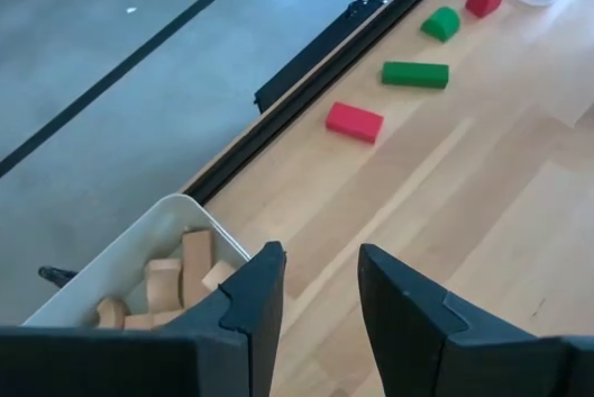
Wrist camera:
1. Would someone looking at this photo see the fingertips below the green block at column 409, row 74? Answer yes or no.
yes
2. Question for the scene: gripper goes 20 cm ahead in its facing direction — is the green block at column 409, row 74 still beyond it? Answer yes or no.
yes
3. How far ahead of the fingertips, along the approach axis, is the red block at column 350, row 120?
32.4 cm
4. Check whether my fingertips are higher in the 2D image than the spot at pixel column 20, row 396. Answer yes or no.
yes
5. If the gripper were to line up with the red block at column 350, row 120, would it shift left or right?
right
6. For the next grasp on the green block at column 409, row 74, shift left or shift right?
right
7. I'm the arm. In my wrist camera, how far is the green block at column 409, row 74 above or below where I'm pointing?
up 4.7 cm
